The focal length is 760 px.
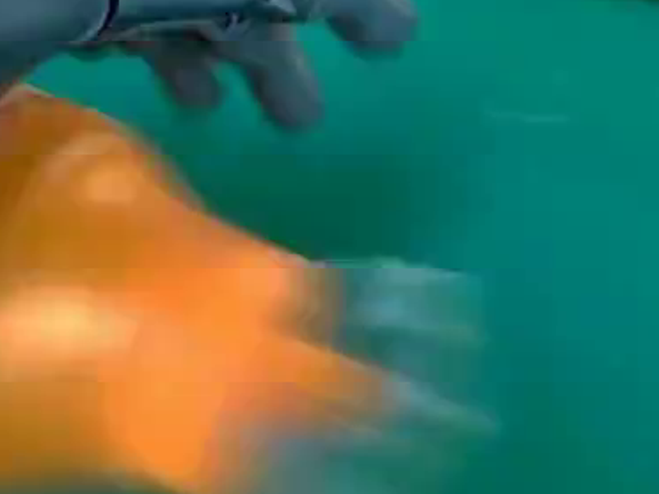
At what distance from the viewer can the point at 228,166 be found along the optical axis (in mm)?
203

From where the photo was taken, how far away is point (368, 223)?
0.644 ft

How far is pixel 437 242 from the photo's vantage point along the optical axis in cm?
19.5

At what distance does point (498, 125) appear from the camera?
0.728 feet

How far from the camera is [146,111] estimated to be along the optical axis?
21.2cm

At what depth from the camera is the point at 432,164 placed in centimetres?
20.9

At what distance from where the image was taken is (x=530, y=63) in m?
0.24
